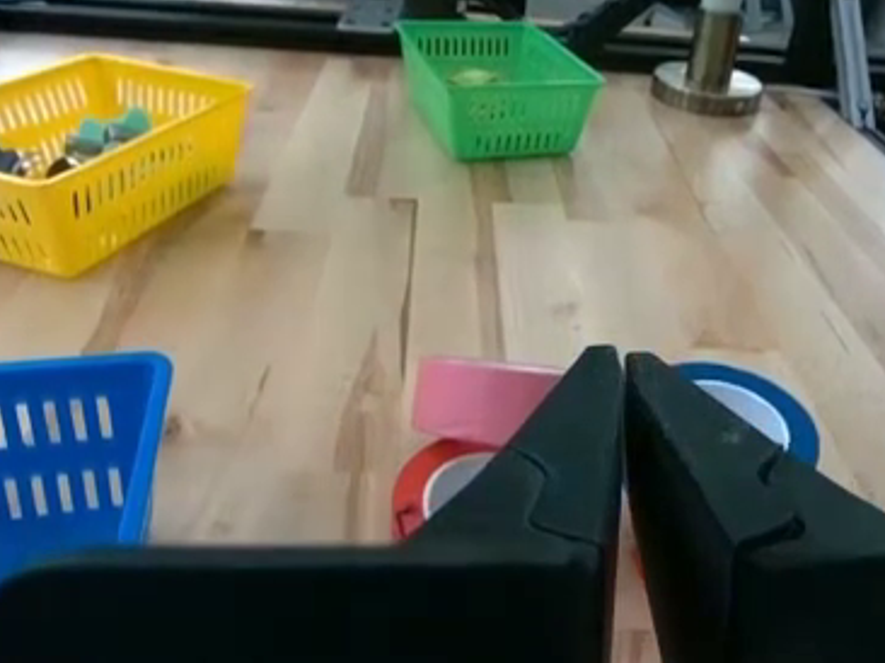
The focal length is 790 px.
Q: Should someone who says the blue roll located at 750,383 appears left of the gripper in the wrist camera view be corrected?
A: yes
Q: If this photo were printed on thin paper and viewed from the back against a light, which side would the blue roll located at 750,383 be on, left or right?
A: left
